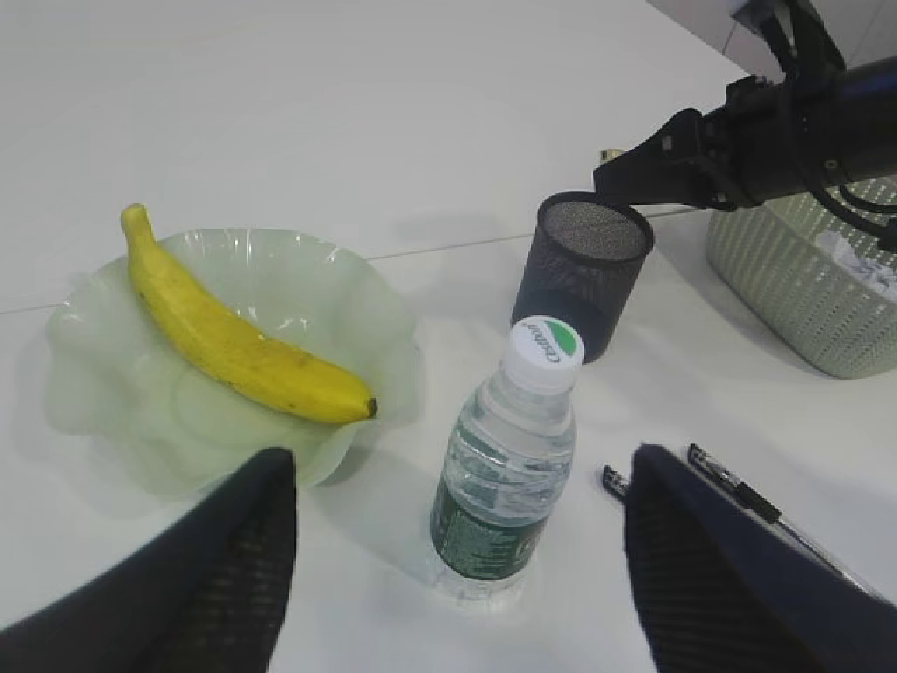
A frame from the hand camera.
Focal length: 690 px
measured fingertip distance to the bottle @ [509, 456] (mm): 184
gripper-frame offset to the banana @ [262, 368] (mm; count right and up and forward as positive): [-121, -112, 286]
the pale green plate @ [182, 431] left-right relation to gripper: left
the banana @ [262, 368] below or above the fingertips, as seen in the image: above
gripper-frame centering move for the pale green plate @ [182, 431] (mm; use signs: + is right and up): [-169, -148]
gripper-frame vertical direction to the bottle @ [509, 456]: down
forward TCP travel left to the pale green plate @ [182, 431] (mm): 271
